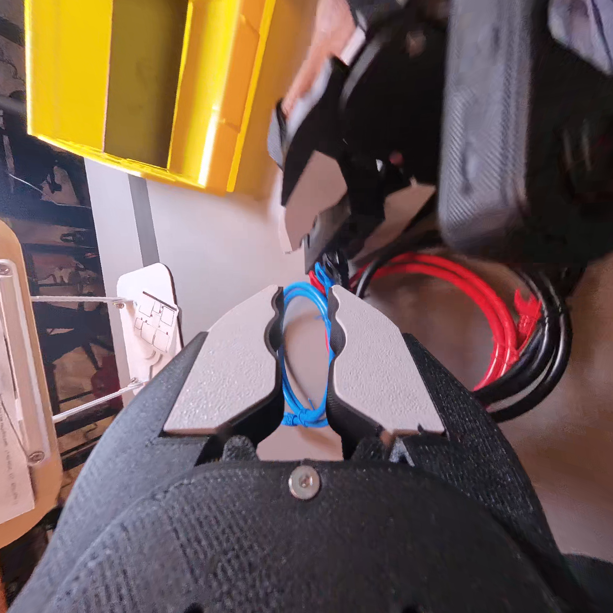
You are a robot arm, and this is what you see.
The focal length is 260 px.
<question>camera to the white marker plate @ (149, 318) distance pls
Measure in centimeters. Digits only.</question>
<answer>40.1</answer>
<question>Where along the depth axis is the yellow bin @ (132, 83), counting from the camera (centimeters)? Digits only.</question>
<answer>28.6</answer>
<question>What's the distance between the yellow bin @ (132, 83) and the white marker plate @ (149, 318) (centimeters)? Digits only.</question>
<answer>29.5</answer>
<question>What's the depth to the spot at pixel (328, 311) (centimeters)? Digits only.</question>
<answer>12.4</answer>
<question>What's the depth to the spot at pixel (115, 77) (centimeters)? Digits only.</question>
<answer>27.2</answer>
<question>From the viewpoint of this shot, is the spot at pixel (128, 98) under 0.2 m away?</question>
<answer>no</answer>
